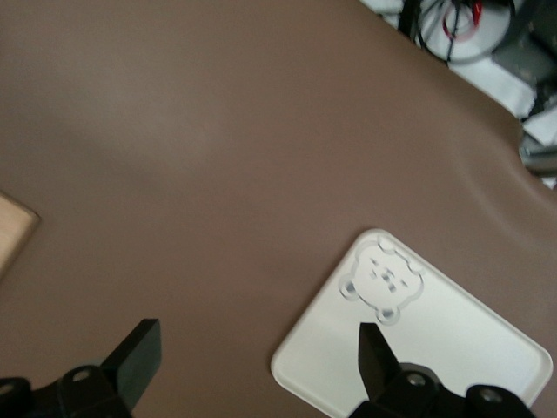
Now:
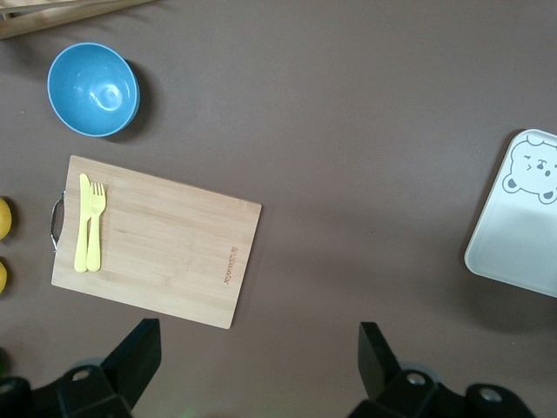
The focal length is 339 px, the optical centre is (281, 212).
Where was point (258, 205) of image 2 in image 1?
[28, 215]
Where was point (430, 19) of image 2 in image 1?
[303, 73]
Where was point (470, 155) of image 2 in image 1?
[311, 239]
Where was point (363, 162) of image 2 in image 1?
[181, 206]
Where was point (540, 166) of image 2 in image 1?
[385, 277]
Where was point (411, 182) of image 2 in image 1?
[233, 248]
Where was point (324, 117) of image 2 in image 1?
[150, 137]
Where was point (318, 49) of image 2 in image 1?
[167, 58]
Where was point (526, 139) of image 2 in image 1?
[376, 240]
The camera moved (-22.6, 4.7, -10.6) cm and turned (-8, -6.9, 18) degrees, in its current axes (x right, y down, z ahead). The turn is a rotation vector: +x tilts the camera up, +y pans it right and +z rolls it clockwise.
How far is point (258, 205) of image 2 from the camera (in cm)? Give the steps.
Same point in image 1: (28, 215)
Lens distortion: small
Without the rotation = (28, 215) rotated by (8, 6.9, -18) degrees = (92, 236)
Parallax in x = 92 - 258 = -166 px
Pixels from centre = 92 - 281 = -189 px
Depth = (focal length * move right - pixels from centre * move ahead) / parallax = (339 * (-22.6) - (-189) * (-10.6)) / (-166) = (-7661.4 - 2003.4) / (-166) = -9664.8 / (-166) = 58.2 cm
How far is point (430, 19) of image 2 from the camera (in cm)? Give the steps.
Same point in image 1: (303, 73)
Lens distortion: small
Without the rotation = (303, 73) rotated by (8, 6.9, -18) degrees = (291, 7)
Parallax in x = 291 - 430 = -139 px
Pixels from centre = 291 - 281 = 10 px
Depth = (focal length * move right - pixels from centre * move ahead) / parallax = (339 * (-22.6) - 10 * (-10.6)) / (-139) = (-7661.4 - (-106)) / (-139) = -7555.4 / (-139) = 54.4 cm
